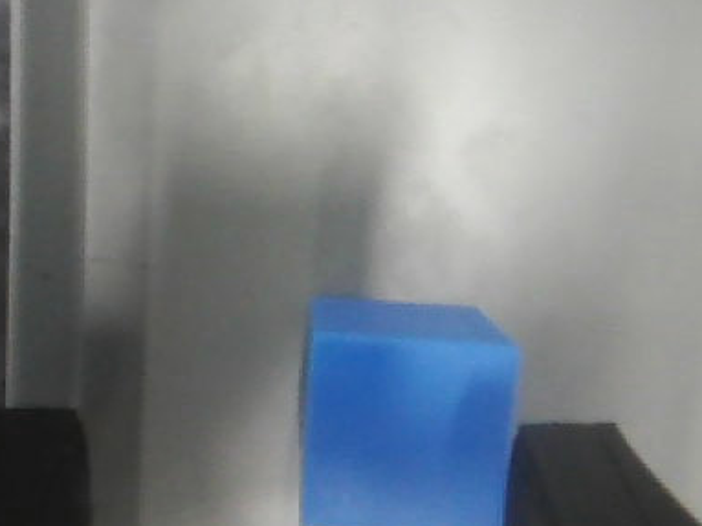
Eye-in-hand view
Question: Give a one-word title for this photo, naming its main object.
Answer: Block

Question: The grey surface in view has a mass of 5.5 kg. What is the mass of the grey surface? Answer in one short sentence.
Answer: The grey surface has a mass of 5.5 kg.

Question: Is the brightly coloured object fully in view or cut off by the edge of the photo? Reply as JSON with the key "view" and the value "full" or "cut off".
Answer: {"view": "cut off"}

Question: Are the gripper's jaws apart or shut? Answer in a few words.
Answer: The gripper is open.

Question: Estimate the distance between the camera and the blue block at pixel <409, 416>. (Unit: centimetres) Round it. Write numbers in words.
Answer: fifteen centimetres

